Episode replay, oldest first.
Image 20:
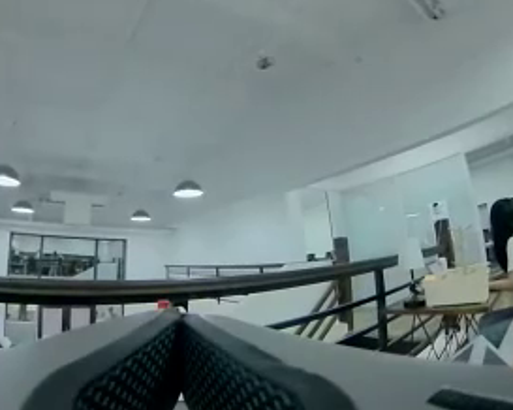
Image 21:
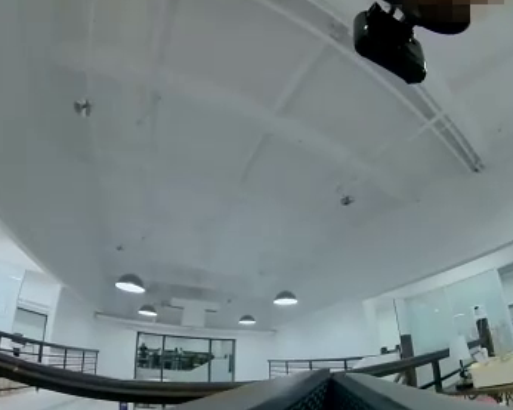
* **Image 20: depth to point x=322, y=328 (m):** 3.54
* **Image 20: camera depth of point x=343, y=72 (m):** 3.64
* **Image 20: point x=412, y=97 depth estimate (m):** 3.06
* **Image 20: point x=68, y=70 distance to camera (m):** 2.85
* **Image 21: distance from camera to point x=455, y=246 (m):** 2.30
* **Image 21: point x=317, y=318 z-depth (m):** 5.01
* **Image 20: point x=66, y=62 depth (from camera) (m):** 2.72
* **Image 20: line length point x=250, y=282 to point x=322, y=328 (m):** 2.80
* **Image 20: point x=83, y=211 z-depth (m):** 5.64
